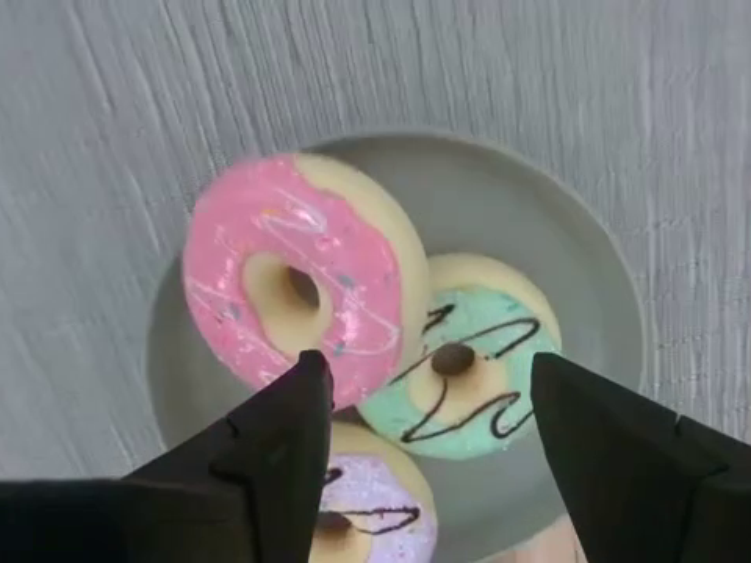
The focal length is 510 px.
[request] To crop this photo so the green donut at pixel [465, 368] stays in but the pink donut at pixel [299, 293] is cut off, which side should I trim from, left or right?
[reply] Left
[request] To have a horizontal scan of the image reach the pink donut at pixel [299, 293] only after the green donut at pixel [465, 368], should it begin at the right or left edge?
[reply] Right
